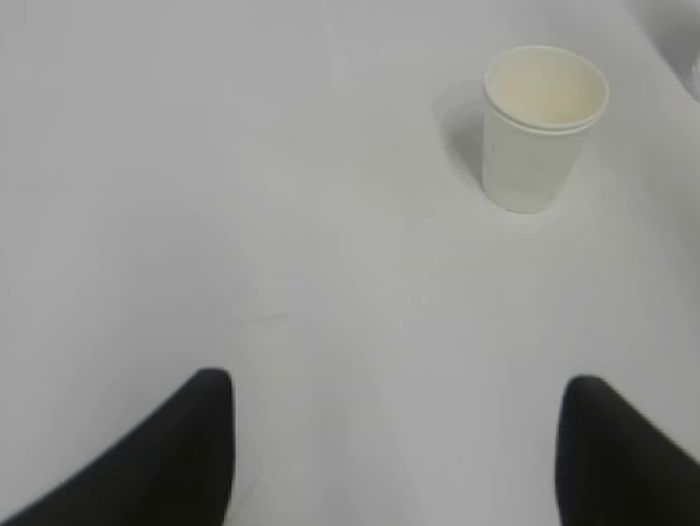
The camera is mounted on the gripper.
> From the camera, how far is the cup at [543, 126]?
14.9 inches
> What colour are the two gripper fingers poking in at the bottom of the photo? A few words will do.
Black
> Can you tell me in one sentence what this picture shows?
A small, plain white cup stands on a smooth, pale surface, with the dark tips of a gripper's two fingers reaching in from the bottom of the view.
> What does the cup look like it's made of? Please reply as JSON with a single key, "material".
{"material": "paper"}
